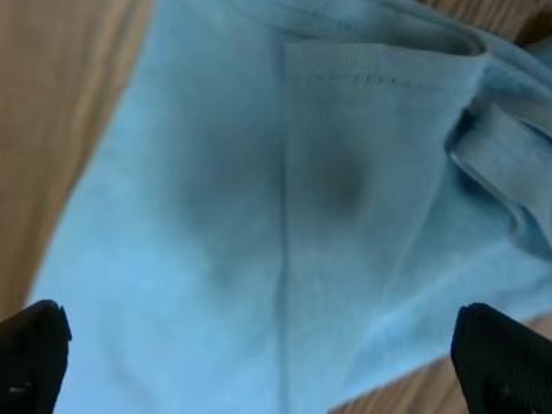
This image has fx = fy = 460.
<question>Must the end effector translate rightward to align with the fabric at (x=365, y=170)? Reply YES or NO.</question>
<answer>YES</answer>
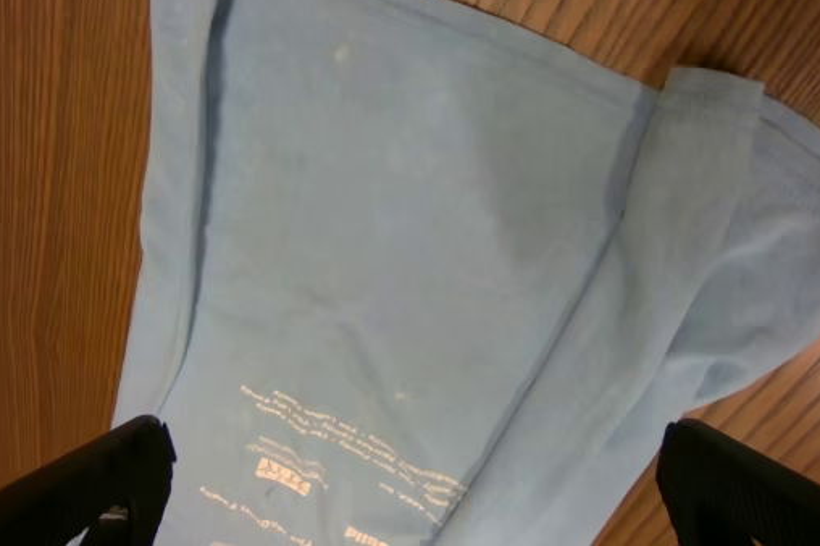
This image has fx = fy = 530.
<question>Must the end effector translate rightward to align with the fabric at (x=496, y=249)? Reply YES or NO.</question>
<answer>YES</answer>
